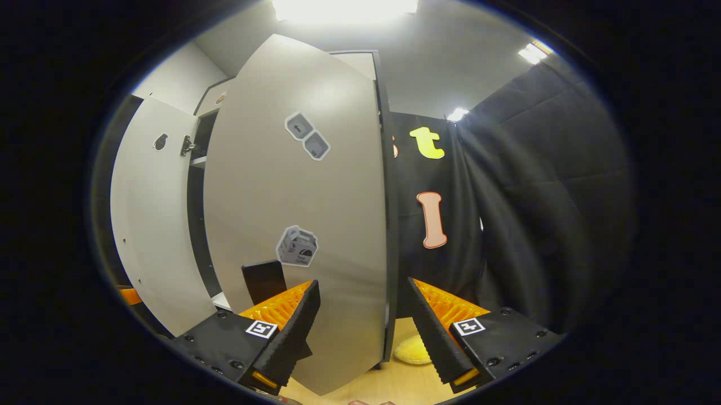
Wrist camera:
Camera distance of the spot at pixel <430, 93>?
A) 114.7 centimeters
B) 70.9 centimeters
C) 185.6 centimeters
A)
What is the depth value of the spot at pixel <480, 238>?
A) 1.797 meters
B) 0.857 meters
B)
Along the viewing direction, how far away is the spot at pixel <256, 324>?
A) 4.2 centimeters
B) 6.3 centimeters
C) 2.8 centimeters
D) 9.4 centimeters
B)
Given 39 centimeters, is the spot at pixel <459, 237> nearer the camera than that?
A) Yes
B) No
B)
